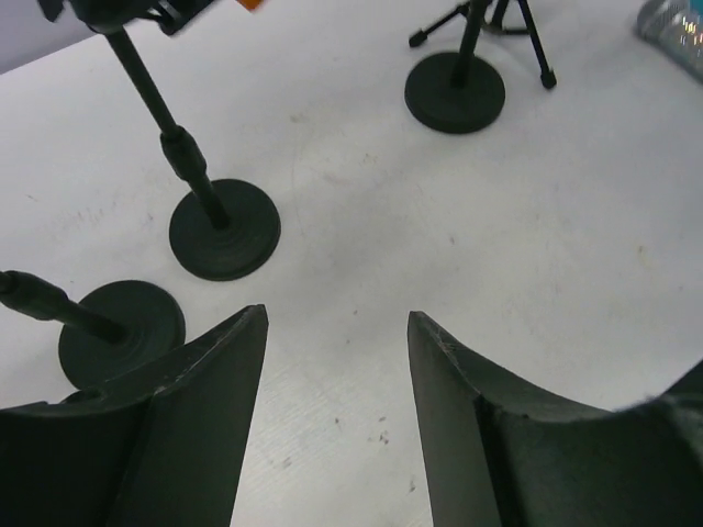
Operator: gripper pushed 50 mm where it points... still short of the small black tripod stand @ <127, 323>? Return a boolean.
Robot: true
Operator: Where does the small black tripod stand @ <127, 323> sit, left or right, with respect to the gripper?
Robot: left
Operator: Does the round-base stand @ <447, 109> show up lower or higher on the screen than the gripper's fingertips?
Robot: higher
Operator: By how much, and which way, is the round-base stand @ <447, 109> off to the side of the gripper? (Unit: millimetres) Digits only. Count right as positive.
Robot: +109
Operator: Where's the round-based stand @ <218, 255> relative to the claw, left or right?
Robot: left
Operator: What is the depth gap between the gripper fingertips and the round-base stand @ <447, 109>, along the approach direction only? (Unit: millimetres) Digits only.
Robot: 359
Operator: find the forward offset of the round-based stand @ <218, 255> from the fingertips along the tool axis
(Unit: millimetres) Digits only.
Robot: 187
